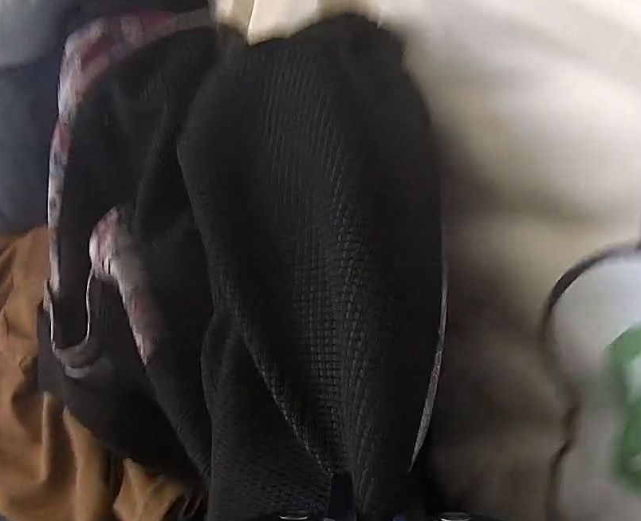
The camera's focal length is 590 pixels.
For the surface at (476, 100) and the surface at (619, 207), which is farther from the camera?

The surface at (476, 100).

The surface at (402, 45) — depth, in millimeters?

241mm.

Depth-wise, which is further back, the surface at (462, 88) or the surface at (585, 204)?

The surface at (462, 88).

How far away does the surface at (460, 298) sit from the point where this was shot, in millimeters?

201mm.

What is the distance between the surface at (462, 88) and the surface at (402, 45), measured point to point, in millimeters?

46mm.

